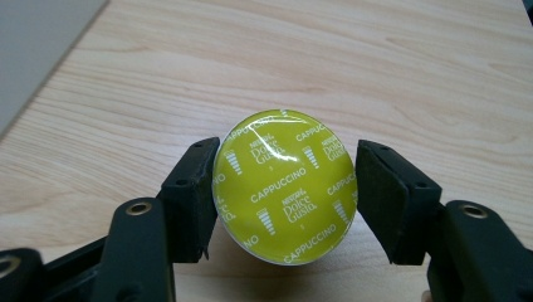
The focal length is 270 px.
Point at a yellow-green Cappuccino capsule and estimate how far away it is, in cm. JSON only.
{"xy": [285, 184], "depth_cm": 9.1}
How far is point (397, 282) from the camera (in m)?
0.12
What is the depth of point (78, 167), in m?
0.13
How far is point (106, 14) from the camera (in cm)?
18.1
